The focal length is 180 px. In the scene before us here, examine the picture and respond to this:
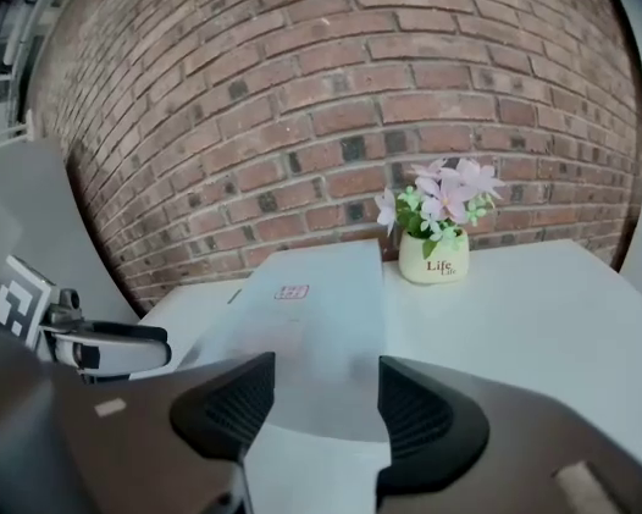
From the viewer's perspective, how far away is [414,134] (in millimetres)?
271

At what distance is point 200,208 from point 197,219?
3.4cm

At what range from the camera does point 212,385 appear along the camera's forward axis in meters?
0.052

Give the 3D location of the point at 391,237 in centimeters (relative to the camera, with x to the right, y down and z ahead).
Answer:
(14.6, -4.2, 36.7)

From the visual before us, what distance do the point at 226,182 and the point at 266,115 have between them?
160mm

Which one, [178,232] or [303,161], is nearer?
[303,161]

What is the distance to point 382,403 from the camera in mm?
76

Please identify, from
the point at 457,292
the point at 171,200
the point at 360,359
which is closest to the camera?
the point at 360,359

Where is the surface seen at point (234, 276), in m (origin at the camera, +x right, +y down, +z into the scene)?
(-0.237, 0.052, 0.478)

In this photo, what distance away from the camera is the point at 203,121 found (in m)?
0.297

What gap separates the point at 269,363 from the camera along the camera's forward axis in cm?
8.8

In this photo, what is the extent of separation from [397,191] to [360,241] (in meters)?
0.119

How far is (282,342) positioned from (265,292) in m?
0.141

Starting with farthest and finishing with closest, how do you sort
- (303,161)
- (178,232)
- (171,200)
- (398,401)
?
(178,232) > (171,200) > (303,161) > (398,401)

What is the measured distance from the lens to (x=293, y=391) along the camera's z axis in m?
0.118

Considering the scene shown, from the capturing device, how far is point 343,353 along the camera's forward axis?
0.431 feet

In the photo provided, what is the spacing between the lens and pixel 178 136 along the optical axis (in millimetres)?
313

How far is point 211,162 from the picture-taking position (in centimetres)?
34.0

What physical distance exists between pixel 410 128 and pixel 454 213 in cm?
18.8

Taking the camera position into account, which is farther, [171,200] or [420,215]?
[171,200]

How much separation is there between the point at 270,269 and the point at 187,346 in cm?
22.9

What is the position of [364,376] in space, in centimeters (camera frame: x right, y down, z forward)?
(3.2, 8.8, 11.8)

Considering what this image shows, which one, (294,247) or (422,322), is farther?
(294,247)
